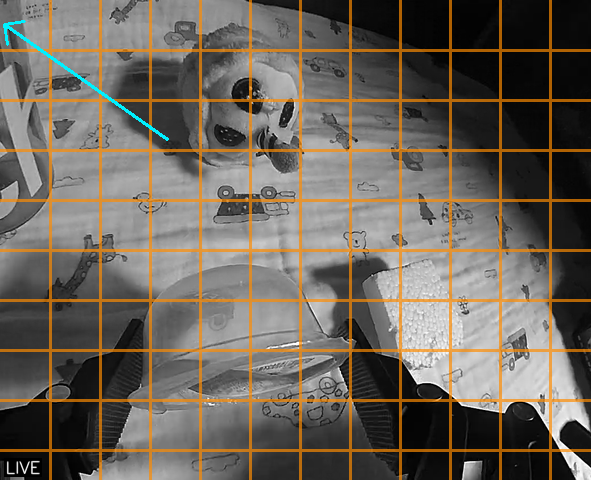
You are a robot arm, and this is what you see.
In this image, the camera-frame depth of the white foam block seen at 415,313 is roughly 7.6 inches.
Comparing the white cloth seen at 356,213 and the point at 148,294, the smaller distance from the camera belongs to the point at 148,294.
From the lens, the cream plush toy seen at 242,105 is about 7.3 inches away.
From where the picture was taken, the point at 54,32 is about 9.1 inches away.
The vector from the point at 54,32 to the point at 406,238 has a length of 14.6 inches.
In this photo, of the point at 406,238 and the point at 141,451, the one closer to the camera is the point at 141,451.
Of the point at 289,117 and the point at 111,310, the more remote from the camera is the point at 289,117.
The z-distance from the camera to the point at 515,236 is 13.4 inches.
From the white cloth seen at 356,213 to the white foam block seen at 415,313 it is 3.7 inches.
